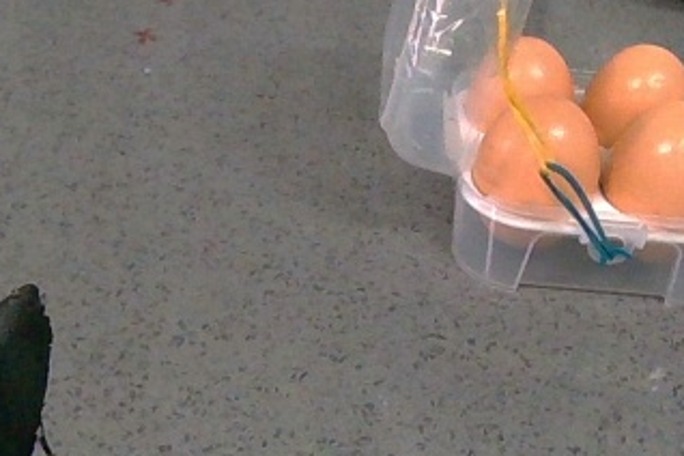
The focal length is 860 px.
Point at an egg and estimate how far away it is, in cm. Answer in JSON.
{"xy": [670, 168], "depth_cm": 27.6}
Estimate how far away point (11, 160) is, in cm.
35.4
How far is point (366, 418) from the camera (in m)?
0.25
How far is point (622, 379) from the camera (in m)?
0.26
